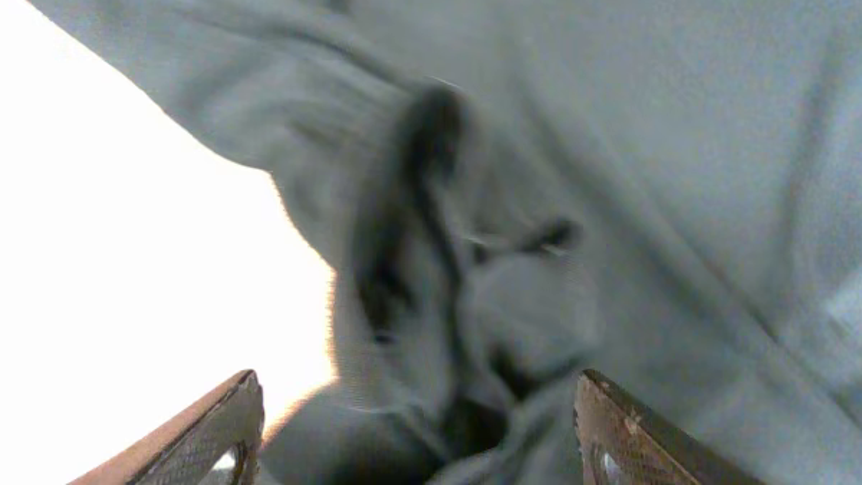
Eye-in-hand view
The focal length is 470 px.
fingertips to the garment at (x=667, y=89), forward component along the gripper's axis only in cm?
around 17.0cm
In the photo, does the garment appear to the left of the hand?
no
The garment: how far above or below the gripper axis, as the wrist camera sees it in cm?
3.2cm up
